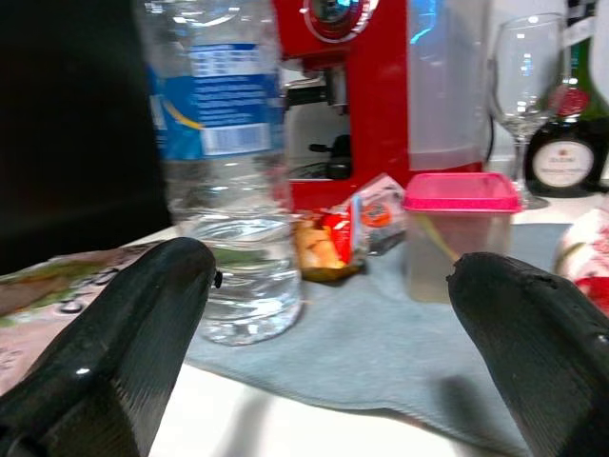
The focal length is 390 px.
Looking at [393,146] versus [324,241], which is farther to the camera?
[393,146]

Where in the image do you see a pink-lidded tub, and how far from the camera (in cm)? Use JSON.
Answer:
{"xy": [461, 234], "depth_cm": 20.0}

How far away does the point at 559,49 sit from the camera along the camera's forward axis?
1.385 ft

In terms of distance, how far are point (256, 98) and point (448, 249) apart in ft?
0.412

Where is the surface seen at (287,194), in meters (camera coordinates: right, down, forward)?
(-0.008, -0.015, 0.196)

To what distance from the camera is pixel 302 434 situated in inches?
5.56

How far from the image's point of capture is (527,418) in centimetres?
7.4

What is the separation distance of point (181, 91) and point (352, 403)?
143 mm

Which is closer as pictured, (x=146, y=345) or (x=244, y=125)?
(x=146, y=345)

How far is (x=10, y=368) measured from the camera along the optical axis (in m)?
0.158

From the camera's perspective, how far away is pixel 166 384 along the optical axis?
78 millimetres

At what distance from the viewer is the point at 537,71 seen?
429 mm

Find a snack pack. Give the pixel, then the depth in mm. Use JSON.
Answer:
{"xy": [338, 228], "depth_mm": 251}

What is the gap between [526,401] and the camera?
74mm

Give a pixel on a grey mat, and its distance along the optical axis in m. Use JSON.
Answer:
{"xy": [381, 353], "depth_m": 0.178}

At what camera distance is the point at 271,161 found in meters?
0.179

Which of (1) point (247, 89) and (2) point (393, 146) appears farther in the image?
(2) point (393, 146)

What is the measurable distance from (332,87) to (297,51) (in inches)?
2.84

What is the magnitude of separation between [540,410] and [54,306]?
0.717 feet

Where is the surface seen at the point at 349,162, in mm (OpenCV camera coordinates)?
(53, -71, 444)
